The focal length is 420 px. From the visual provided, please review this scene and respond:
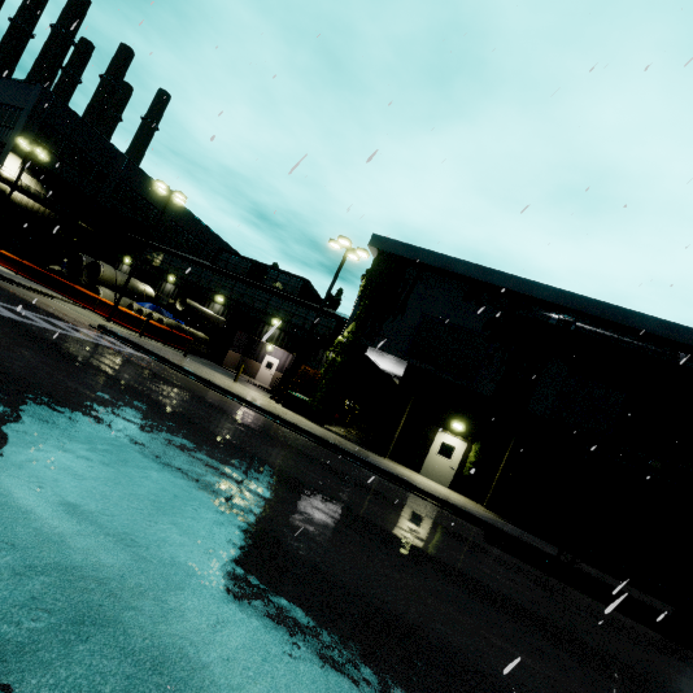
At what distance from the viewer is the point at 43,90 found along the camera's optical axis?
35.6 metres

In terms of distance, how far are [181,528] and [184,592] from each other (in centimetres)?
126

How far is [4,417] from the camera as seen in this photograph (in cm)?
582

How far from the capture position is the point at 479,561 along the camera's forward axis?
984 cm

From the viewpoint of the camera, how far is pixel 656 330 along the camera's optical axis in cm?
1804

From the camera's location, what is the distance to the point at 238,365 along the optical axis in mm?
37442

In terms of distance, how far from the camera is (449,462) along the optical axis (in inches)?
792

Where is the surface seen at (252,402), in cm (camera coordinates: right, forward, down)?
(-423, 1848, 258)

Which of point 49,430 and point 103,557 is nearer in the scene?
point 103,557

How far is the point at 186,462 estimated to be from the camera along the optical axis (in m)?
7.38

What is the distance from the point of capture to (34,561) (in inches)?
129

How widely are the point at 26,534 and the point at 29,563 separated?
0.46 m

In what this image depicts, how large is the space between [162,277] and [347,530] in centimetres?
3785

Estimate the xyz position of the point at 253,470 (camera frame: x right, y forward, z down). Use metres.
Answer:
(-2.02, 8.84, 2.72)

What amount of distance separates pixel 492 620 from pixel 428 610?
149 cm

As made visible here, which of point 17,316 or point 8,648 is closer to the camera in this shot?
point 8,648

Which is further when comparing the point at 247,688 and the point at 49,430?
the point at 49,430

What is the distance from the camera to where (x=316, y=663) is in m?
3.57

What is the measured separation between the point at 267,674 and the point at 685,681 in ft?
30.9

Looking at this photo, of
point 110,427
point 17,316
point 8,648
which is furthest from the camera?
point 17,316

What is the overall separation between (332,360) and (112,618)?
19.5 meters

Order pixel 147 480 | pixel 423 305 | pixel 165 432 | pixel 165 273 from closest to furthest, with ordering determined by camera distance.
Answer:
1. pixel 147 480
2. pixel 165 432
3. pixel 423 305
4. pixel 165 273

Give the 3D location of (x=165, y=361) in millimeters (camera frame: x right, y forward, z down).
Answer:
(-8927, 20342, 788)
